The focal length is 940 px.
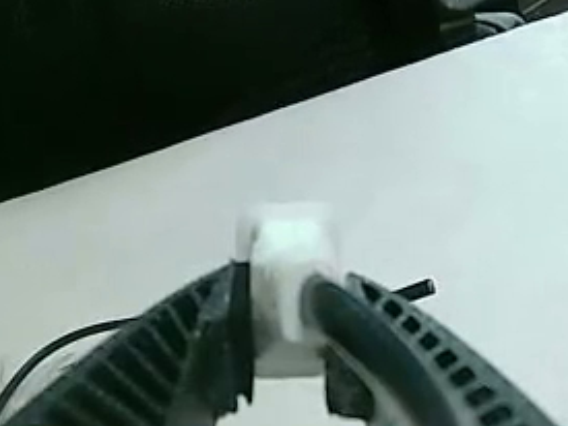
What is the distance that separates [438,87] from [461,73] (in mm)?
14

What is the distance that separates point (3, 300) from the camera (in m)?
0.46

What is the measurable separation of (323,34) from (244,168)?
0.620 feet

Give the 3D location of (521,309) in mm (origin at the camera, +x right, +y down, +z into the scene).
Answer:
(84, 34, 334)

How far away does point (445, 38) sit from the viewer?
64.7 cm

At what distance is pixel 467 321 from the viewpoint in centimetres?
33.8

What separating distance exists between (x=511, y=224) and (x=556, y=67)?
10.1cm

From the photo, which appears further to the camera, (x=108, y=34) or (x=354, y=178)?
(x=108, y=34)

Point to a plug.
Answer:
(286, 255)

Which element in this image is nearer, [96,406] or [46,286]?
[96,406]

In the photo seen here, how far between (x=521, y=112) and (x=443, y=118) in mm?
37

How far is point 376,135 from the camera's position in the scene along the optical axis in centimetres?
44.3

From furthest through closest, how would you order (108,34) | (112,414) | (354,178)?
1. (108,34)
2. (354,178)
3. (112,414)

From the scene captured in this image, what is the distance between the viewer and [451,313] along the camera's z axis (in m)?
0.34

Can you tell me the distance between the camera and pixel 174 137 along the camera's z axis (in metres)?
0.65

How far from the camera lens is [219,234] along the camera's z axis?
1.419 ft

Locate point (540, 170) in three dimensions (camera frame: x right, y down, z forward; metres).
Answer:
(0.105, -0.017, 0.382)

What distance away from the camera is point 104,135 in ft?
2.12
